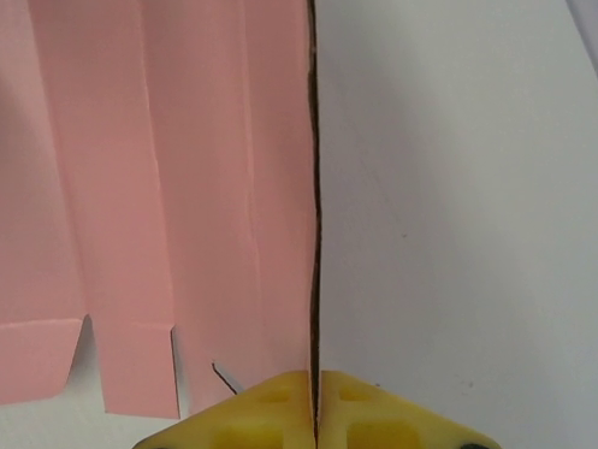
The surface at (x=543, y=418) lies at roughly 33.0 cm from the camera.
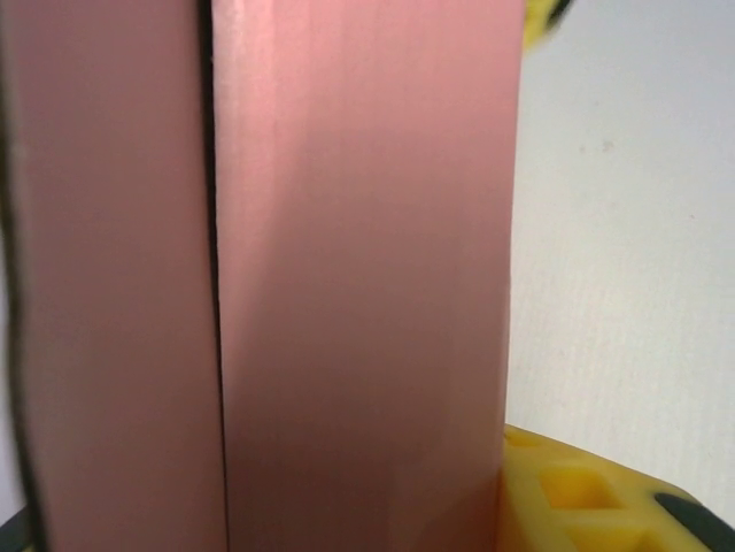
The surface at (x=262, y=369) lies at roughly 6.5 cm from the camera.
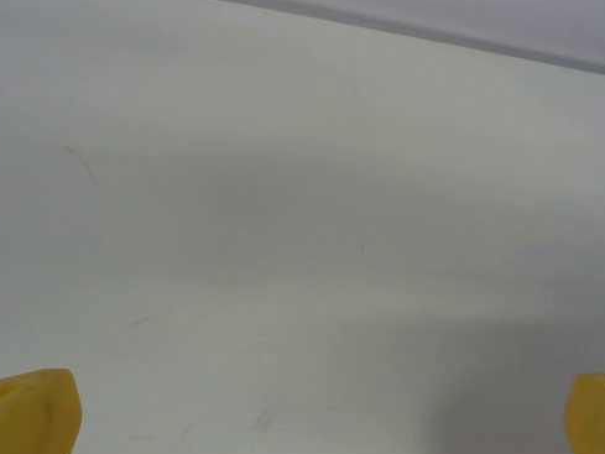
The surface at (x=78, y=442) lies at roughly 27.7 cm from the camera.
